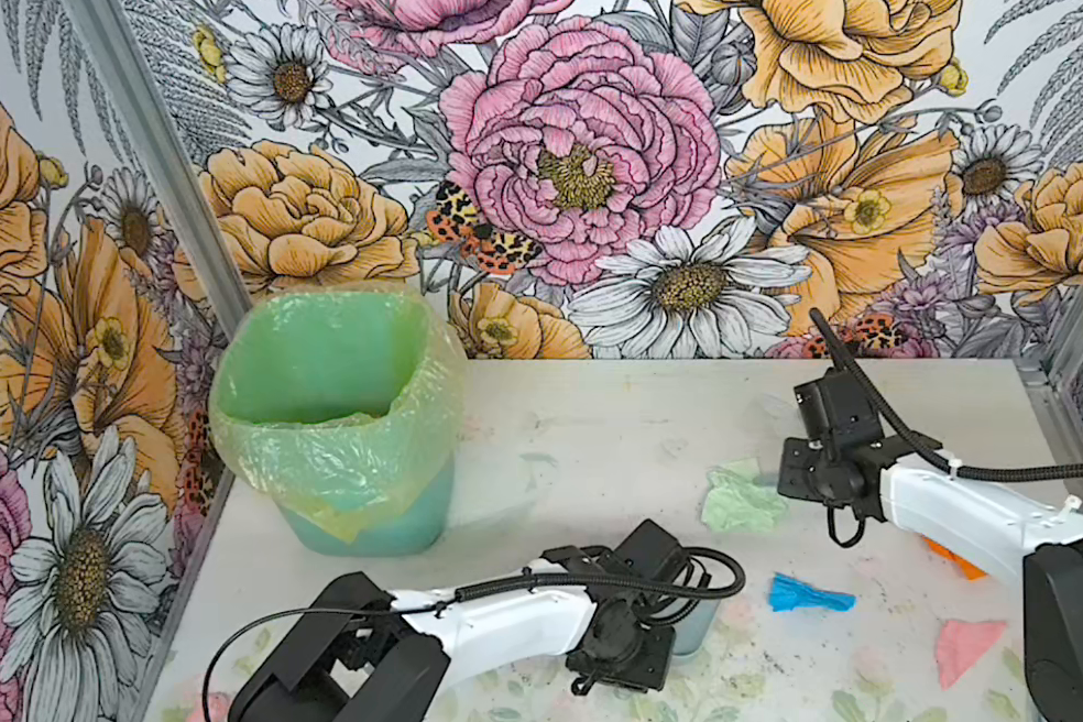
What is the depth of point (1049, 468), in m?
0.610
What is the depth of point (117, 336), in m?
0.914
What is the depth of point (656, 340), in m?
1.242
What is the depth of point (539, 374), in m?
1.246
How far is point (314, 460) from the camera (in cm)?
80.9
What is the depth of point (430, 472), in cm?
89.9
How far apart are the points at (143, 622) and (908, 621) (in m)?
0.887
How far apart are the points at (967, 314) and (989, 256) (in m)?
0.106
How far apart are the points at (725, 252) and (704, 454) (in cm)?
27.2
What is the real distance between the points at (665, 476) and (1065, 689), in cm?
63.3
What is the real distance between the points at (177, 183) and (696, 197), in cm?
62.3
